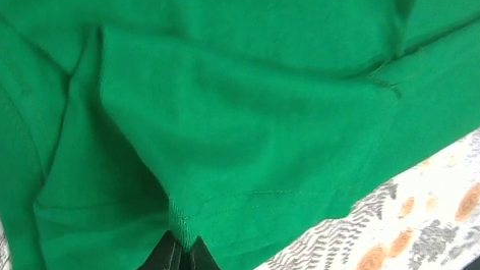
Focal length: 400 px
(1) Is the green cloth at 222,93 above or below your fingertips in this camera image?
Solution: above
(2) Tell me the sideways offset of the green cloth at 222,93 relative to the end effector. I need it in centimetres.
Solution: 1.7 cm right
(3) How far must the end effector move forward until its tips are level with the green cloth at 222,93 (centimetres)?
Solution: 6.3 cm
